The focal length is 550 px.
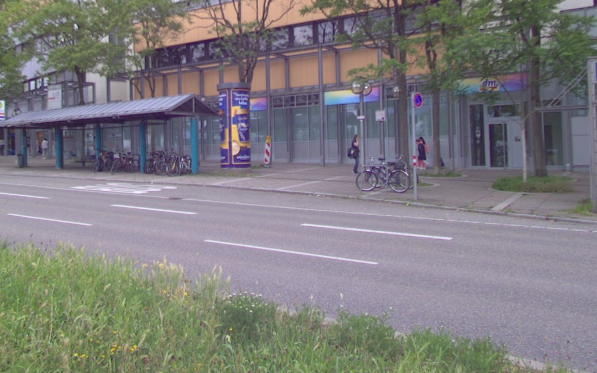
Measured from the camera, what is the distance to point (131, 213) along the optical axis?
1331cm

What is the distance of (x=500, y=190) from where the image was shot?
18743 millimetres

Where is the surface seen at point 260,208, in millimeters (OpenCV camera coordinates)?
(-1050, 576, 15135)

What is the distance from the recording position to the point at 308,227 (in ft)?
37.0

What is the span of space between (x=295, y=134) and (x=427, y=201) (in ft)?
60.8

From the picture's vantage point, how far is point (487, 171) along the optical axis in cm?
2751

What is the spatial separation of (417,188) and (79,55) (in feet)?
65.4

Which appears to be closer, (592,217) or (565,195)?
(592,217)

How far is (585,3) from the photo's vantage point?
2803cm

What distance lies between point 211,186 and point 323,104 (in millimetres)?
10630

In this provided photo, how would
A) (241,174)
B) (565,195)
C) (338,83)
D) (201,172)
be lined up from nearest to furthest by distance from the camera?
(565,195)
(241,174)
(201,172)
(338,83)

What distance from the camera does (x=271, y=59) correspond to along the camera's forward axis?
3387cm

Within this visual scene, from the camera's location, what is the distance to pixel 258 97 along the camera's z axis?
34.7 meters

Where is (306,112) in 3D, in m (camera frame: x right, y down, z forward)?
(0.45, -4.69, 35.94)

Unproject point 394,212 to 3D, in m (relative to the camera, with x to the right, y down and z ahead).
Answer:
(2.41, 0.60, 14.56)

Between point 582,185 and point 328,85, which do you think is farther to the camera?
point 328,85

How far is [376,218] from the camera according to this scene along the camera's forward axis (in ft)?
42.9

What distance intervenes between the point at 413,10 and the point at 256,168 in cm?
1229

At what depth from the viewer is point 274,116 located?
34.2m

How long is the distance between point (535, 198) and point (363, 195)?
15.6 ft

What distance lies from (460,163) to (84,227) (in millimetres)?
22501

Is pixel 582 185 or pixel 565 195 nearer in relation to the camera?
pixel 565 195

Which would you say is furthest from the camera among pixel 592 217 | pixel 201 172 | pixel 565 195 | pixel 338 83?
pixel 338 83
